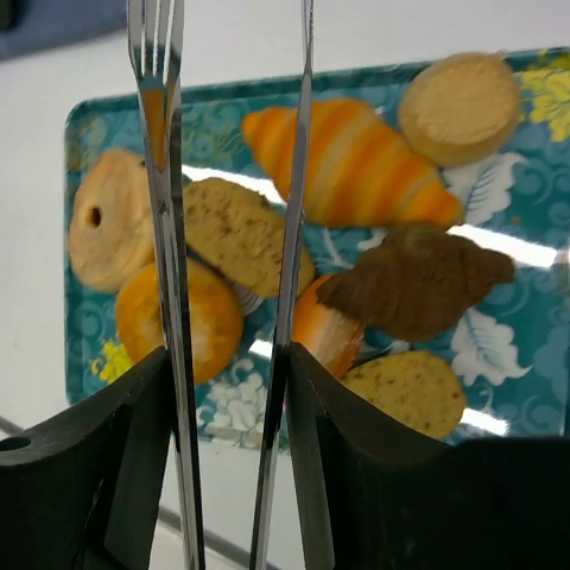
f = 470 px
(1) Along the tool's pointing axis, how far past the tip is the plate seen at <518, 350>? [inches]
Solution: Looks like 3.0in.
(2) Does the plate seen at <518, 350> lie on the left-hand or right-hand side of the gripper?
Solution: It's right for the plate seen at <518, 350>.
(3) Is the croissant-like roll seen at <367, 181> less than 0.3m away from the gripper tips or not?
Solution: Yep.
